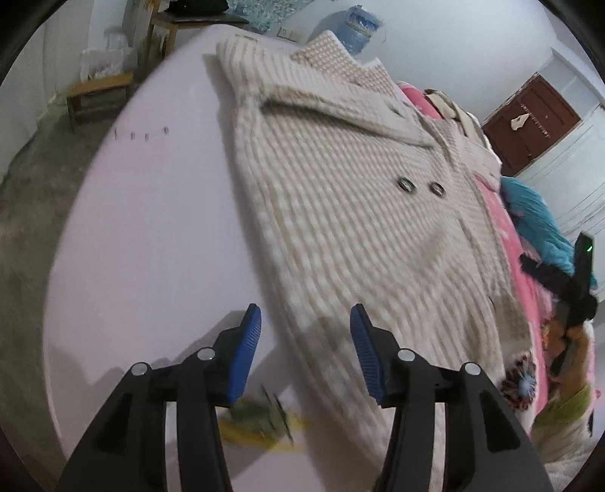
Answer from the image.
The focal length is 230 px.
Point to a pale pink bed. (151,196)
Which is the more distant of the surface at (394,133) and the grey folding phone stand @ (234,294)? I can't see the grey folding phone stand here.
